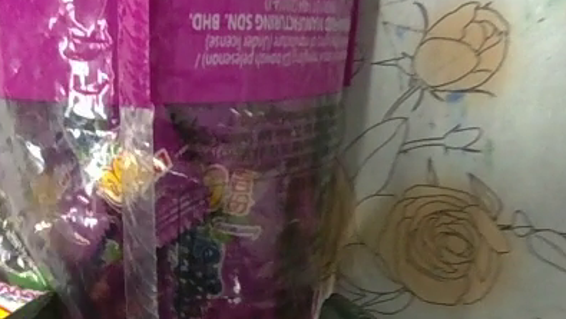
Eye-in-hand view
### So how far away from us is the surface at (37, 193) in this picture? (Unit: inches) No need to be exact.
4in.

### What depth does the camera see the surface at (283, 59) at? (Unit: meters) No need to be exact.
0.11m.

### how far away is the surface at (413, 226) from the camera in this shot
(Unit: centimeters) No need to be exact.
14cm.

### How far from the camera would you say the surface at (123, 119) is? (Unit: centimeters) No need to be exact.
10cm.

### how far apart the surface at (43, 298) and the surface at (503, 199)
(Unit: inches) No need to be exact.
4in.

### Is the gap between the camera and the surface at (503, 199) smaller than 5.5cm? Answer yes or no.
No.

